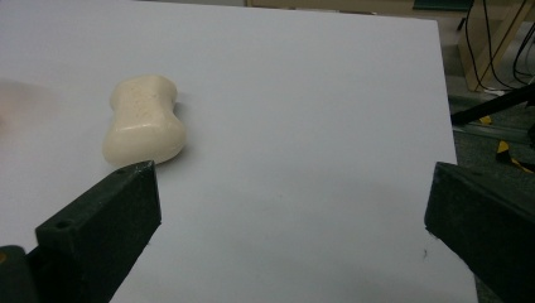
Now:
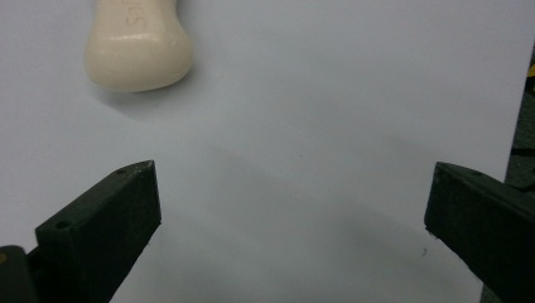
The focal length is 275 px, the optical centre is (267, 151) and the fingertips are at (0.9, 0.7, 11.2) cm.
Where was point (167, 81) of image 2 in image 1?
[166, 154]
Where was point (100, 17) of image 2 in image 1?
[117, 117]
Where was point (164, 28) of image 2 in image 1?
[164, 117]
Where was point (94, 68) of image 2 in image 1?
[109, 151]
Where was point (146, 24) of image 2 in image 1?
[151, 117]
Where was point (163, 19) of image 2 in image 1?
[163, 112]
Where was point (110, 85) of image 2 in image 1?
[121, 161]
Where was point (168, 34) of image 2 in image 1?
[166, 121]
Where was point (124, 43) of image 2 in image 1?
[133, 130]
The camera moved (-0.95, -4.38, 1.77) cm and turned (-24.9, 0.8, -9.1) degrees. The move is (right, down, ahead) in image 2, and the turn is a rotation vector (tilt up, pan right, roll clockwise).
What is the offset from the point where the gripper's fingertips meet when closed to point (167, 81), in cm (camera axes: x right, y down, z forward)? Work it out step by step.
Same point in image 1: (166, 154)
Lens distortion: small
With the camera's turn undone = (166, 154) rotated by (24.9, -0.8, 9.1) degrees = (161, 8)
Disparity in y = 8 - 81 = -73 px
Pixels from centre = 8 - 151 = -143 px
Depth = (focal length · move down - pixels from centre · move ahead) / disparity = (275 · (-4.38) - (-143) · 1.77) / (-73) = (-1204.5 - (-253.11)) / (-73) = -951.39 / (-73) = 13.0 cm
Right of the camera = (x - centre x) · depth / focal length = (167 - 267) · 13.0 / 275 = -4.7 cm
Down from the camera = (y - centre y) · depth / focal length = (81 - 151) · 13.0 / 275 = -3.3 cm
From the fingertips = (right, down, depth) - fingertips = (-4.7, -3.3, 13.0) - (0.9, 0.7, 11.2) = (-5.6, -4.0, 1.8) cm
Is that point where the fingertips would close? no
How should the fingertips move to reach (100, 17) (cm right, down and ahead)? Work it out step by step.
Same point in image 1: (117, 117)
Lens distortion: small
With the camera's turn undone = (117, 117) rotated by (24.9, -0.8, 9.1) degrees = (102, -52)
Disparity in y = -52 - 17 = -69 px
Pixels from centre = -52 - 151 = -203 px
Depth = (focal length · move down - pixels from centre · move ahead) / disparity = (275 · (-4.38) - (-203) · 1.77) / (-69) = (-1204.5 - (-359.31)) / (-69) = -845.19 / (-69) = 12.2 cm
Right of the camera = (x - centre x) · depth / focal length = (100 - 267) · 12.2 / 275 = -7.4 cm
Down from the camera = (y - centre y) · depth / focal length = (17 - 151) · 12.2 / 275 = -5.9 cm
From the fingertips = (right, down, depth) - fingertips = (-7.4, -5.9, 12.2) - (0.9, 0.7, 11.2) = (-8.3, -6.6, 1.0) cm
Is that point where the fingertips would close? no
